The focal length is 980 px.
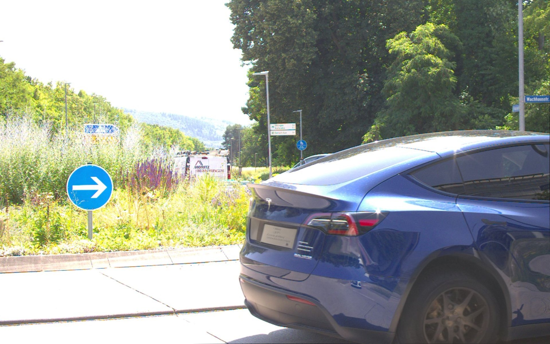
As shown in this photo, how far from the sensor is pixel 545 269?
6.67 meters

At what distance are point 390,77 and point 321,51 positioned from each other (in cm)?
541

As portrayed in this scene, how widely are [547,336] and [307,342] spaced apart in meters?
1.79

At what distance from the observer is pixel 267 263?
638 centimetres

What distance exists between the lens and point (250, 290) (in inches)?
253

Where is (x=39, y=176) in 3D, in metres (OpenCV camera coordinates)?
(-3.83, 0.12, 16.08)

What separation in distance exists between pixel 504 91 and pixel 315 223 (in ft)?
175

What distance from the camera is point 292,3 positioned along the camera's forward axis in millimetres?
56319

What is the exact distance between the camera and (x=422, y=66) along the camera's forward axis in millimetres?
51512

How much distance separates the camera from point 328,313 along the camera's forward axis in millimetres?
6051

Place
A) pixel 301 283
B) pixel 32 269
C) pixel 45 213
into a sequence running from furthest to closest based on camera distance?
pixel 45 213 > pixel 32 269 > pixel 301 283

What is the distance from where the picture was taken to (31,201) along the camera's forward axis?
51.4ft

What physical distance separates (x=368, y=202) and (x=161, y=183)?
9.62 metres

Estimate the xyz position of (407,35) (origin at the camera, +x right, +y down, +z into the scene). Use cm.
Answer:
(728, -713, 5312)

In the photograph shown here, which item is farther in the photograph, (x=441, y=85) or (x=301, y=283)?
(x=441, y=85)

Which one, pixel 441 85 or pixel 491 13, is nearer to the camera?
pixel 441 85

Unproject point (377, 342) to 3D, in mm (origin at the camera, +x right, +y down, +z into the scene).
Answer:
(659, 1084, 6163)

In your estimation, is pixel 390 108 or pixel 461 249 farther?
pixel 390 108

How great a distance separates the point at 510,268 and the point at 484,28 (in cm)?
5298

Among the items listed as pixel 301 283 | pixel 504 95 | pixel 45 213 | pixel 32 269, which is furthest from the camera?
pixel 504 95

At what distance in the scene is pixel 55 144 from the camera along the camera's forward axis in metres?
16.1

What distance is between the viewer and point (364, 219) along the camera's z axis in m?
6.16

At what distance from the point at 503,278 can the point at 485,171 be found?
151cm
